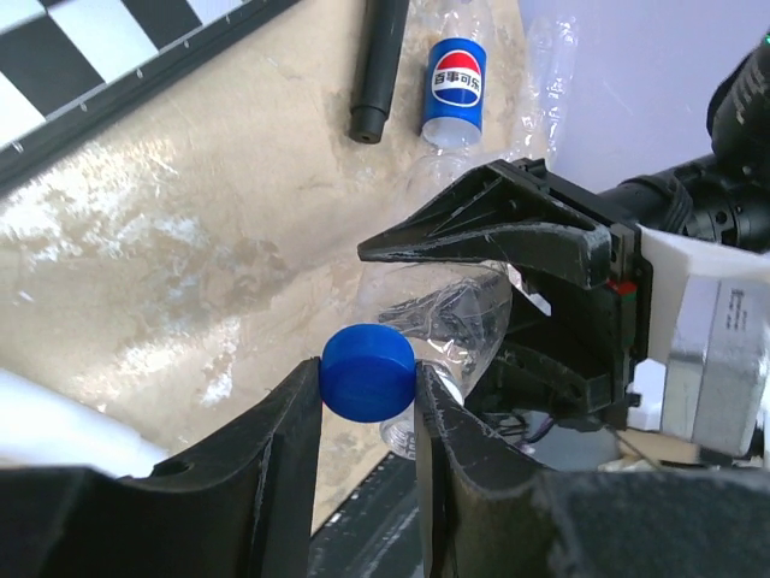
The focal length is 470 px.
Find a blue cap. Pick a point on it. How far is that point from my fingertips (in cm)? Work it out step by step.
Where the fingertips would meet: at (366, 370), depth ≈ 14.8 cm
Blue cap: at (367, 360), depth ≈ 13.0 cm
Ahead = object depth − fingertip depth = 13.0 − 14.8 = -1.8 cm
Right of the fingertips ≈ 0.1 cm
Down from the fingertips ≈ -0.6 cm
Total distance = √(ahead² + right² + down²) = √((-1.8)² + 0.1² + (-0.6)²) = 1.9 cm
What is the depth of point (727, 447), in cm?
13.9
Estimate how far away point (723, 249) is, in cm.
15.0
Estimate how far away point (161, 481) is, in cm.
6.1
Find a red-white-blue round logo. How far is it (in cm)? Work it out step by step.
Pixel: (455, 83)
Opposite edges: (432, 78), (481, 78)
Span in the image = 481 − 432 = 49 px
Real span ≈ 4.4 cm
Depth = focal length × real span / span in the image = 470 × 4.4 / 49 = 42.2 cm
